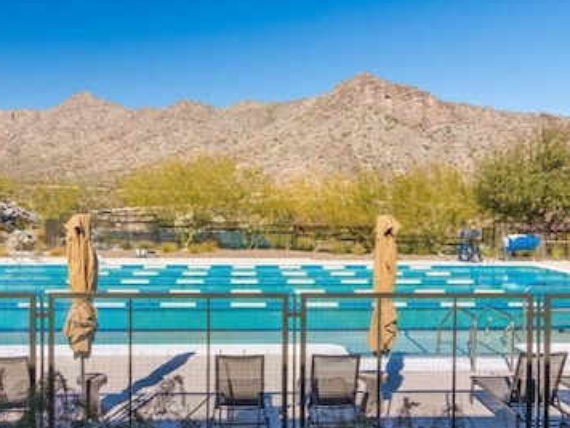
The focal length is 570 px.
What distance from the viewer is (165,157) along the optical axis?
2362 inches

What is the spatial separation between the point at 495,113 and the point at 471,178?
4761 cm

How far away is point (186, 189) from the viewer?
22118 mm

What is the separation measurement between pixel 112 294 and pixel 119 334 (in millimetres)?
5869

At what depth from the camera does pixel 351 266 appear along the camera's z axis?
17.9 meters

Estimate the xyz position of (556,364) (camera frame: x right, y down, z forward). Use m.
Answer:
(2.72, 1.51, 5.92)

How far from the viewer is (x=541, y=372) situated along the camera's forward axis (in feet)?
18.0

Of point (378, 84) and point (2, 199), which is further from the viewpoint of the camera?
point (378, 84)

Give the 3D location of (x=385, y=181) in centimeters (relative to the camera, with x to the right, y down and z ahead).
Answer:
(420, -137, 2415)

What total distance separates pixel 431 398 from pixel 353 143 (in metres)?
55.2

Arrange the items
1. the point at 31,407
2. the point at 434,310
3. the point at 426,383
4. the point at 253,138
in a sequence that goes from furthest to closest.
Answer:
the point at 253,138 → the point at 434,310 → the point at 426,383 → the point at 31,407

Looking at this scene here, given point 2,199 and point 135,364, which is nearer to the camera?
point 135,364

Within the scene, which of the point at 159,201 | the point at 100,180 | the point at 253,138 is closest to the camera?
the point at 159,201

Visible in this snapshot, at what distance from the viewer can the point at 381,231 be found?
284 inches

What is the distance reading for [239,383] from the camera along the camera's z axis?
5.57 metres

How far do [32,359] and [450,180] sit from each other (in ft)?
66.5

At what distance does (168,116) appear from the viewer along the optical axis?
75.6 m

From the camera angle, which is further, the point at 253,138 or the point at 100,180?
the point at 253,138

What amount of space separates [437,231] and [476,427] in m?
15.6

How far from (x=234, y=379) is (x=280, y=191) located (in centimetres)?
1789

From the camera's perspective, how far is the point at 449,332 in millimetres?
9916

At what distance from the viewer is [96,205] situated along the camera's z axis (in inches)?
1150

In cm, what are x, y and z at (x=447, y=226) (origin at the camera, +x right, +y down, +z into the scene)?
(590, 45, 2105)
